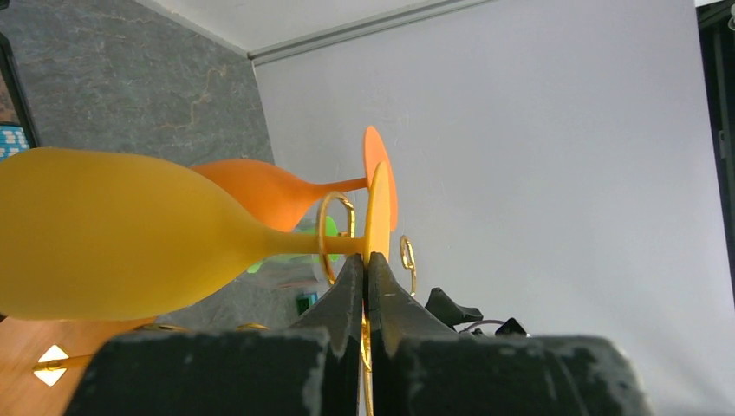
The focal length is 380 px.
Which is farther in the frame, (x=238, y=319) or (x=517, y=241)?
(x=517, y=241)

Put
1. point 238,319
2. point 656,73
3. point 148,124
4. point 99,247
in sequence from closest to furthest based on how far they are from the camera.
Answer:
1. point 99,247
2. point 148,124
3. point 238,319
4. point 656,73

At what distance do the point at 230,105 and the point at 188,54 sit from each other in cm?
12.2

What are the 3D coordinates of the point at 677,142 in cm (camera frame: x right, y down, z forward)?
(62.9, -13.8, 76.7)

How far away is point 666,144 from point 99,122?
99.3 centimetres

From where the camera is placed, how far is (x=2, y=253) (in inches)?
4.38

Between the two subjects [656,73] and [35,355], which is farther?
[656,73]

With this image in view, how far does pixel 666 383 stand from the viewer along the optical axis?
83.2 cm

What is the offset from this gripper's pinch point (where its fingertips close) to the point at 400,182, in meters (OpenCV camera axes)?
(0.066, -0.082, 0.738)

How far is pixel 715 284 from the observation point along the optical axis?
0.787 meters

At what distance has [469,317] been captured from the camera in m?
0.570

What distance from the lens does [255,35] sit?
0.804 metres

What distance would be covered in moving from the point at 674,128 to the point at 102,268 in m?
0.977

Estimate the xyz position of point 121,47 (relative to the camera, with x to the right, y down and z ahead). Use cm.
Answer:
(-33.7, -21.7, 49.5)

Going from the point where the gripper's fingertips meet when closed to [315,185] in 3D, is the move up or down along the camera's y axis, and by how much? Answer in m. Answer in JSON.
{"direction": "up", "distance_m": 0.036}

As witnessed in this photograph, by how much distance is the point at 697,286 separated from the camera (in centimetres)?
79.5

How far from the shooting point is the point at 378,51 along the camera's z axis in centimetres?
85.6

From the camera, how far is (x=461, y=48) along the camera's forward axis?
0.823 metres

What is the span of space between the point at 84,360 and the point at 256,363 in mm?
440

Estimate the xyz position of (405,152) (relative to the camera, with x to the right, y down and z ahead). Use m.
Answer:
(0.074, -0.133, 0.876)

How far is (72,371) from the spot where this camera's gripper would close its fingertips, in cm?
36.8

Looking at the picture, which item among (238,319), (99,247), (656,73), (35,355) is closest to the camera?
(99,247)

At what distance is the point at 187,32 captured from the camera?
0.642 m

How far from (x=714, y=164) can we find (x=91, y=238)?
1.021 metres

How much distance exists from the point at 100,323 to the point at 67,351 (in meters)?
0.039

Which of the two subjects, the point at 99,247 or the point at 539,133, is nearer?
the point at 99,247

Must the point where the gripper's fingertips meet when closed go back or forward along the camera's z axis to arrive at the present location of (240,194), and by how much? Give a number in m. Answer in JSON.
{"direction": "forward", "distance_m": 0.110}
